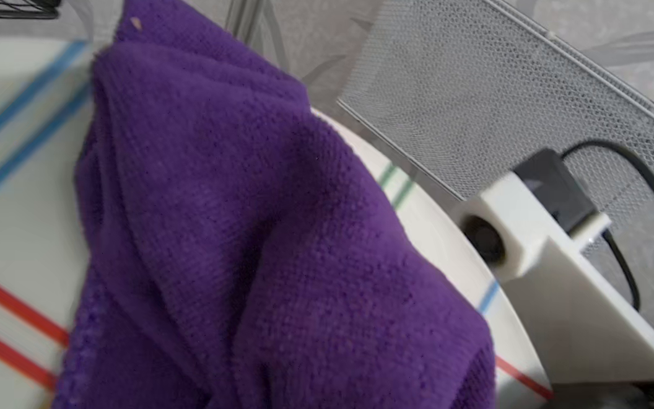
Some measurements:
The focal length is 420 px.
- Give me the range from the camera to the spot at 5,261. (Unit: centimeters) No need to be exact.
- ~8 centimeters.
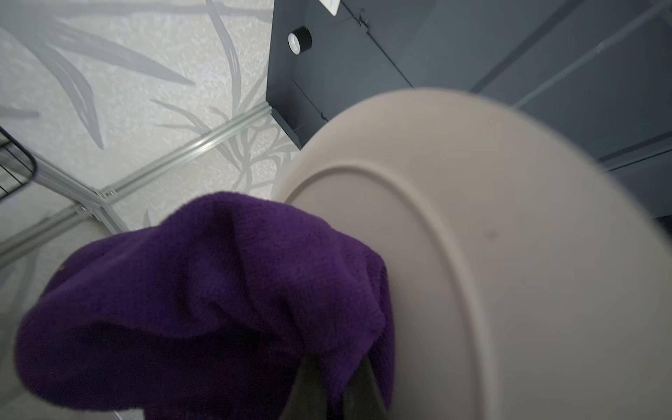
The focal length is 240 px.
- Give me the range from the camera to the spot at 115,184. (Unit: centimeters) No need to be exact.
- ~63 centimeters.
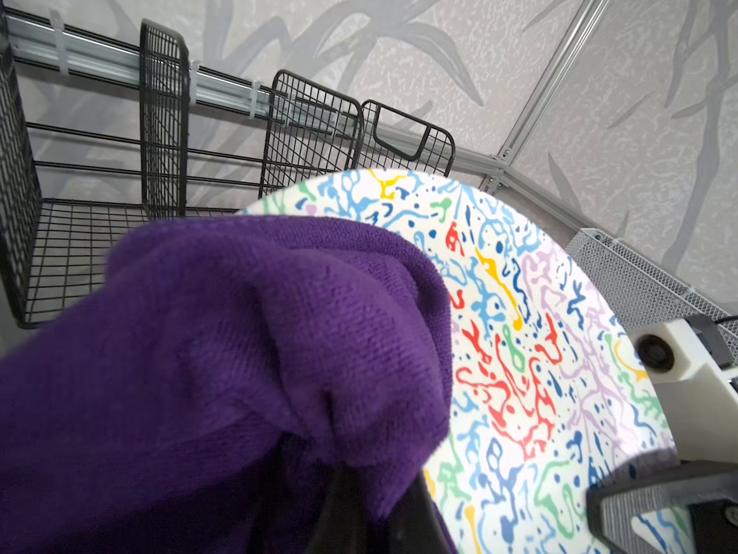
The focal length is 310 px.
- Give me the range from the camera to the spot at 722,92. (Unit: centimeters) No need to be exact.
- ~46 centimeters.
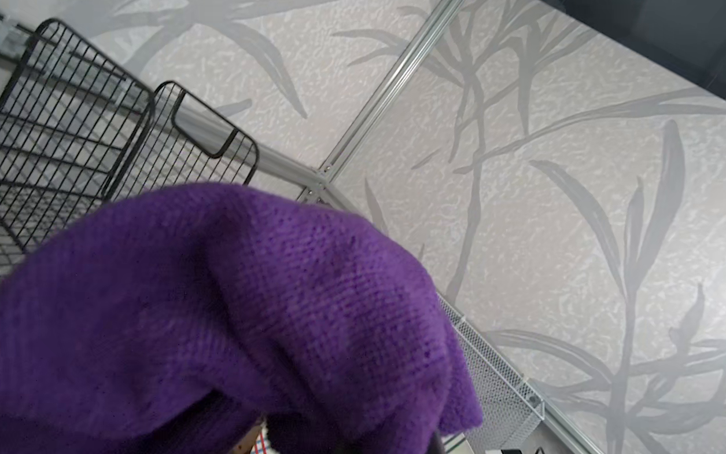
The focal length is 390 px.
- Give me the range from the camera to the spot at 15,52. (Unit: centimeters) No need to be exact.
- ~35 centimeters.
